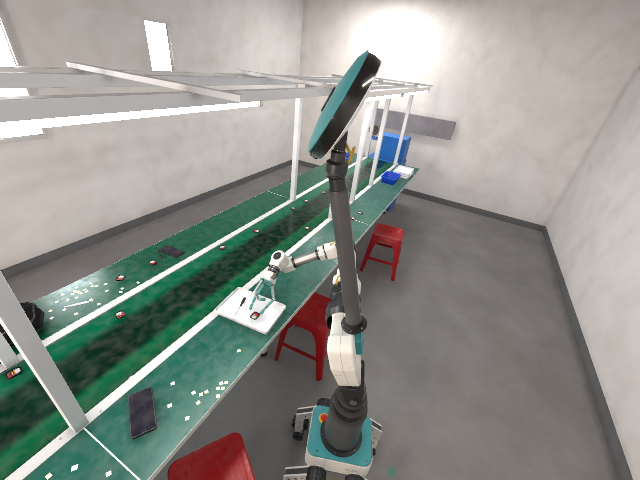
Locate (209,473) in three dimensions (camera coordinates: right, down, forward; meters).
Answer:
(-0.435, 0.918, 1.149)

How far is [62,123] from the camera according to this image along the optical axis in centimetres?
66.8

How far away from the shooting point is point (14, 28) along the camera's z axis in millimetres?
2077

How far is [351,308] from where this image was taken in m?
0.937

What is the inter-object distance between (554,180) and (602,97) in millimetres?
1070

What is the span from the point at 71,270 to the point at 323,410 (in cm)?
265.8

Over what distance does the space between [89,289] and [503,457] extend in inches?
98.27

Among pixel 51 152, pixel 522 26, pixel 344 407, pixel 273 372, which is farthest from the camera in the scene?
pixel 522 26

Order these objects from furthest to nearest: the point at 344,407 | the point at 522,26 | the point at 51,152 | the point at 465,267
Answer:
the point at 522,26 → the point at 465,267 → the point at 51,152 → the point at 344,407

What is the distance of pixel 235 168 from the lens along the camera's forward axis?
179.51 inches

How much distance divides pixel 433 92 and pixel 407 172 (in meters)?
1.663

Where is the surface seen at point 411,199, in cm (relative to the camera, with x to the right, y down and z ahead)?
(157.7, -69.8, 503.8)

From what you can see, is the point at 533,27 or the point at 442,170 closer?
the point at 533,27

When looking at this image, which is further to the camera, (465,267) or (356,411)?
(465,267)

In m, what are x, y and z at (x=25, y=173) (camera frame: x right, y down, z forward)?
(-2.404, -0.543, 2.385)

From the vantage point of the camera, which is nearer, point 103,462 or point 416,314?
point 103,462

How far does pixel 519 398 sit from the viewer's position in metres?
2.058

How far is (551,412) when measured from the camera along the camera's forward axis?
1994mm

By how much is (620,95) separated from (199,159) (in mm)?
5252

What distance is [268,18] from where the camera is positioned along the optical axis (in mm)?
4146

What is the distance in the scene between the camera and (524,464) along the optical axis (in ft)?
5.587

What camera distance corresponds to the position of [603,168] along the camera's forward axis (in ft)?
10.753

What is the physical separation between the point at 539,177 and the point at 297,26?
4396 mm
